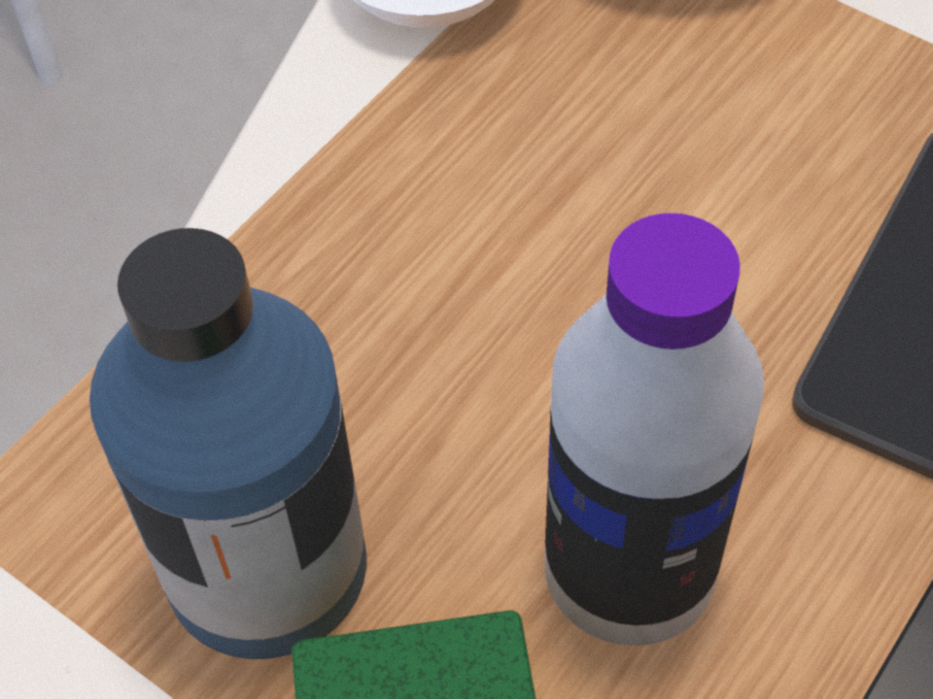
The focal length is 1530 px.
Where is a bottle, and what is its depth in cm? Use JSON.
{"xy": [650, 434], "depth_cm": 37.0}
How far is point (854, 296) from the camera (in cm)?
52.5
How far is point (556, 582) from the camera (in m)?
0.46
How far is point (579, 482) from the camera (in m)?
0.40
